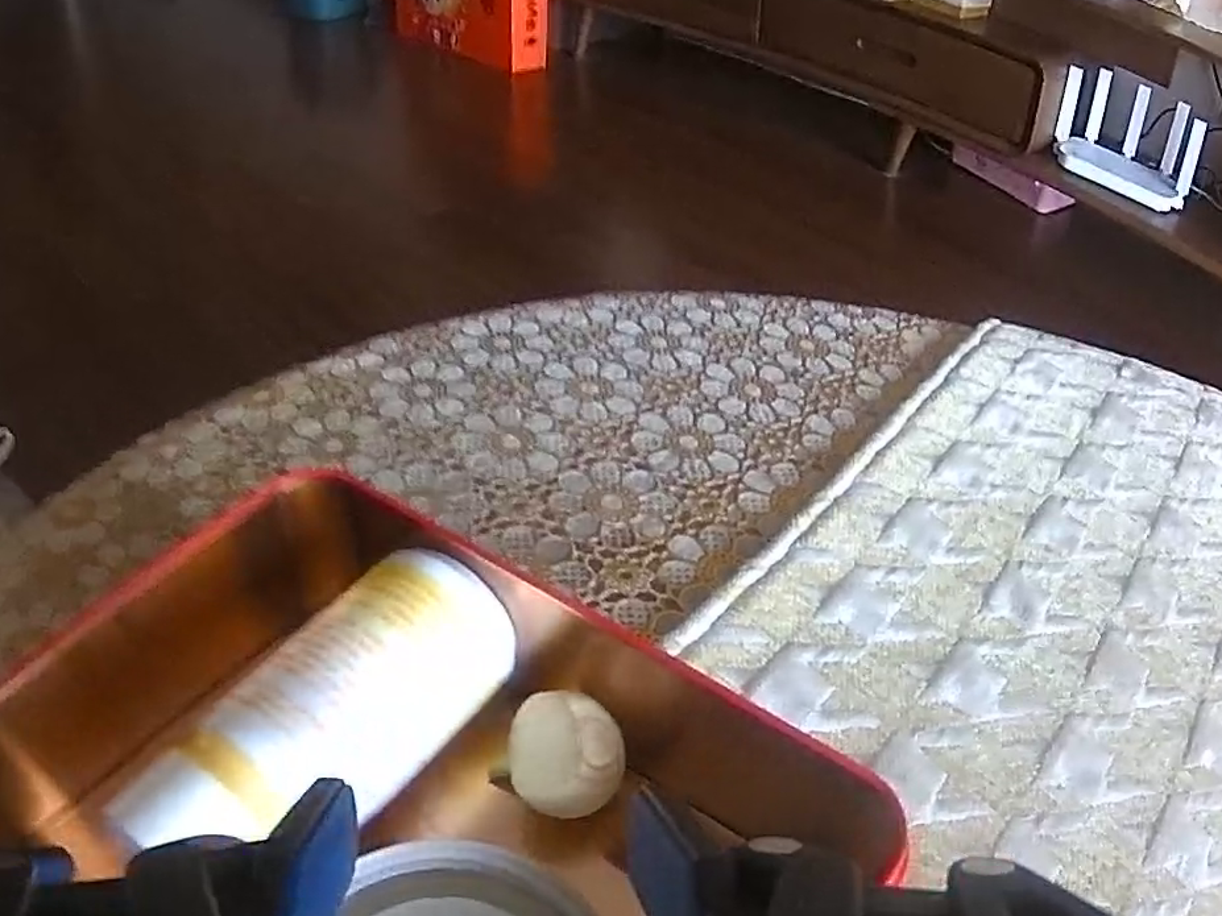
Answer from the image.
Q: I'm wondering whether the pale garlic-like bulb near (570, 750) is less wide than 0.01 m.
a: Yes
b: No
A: b: No
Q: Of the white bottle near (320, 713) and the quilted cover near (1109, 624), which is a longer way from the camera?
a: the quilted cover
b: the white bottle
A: a: the quilted cover
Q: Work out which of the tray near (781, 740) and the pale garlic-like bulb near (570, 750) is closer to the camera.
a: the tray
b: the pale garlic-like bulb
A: a: the tray
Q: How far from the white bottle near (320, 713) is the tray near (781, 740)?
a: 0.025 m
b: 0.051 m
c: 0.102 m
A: c: 0.102 m
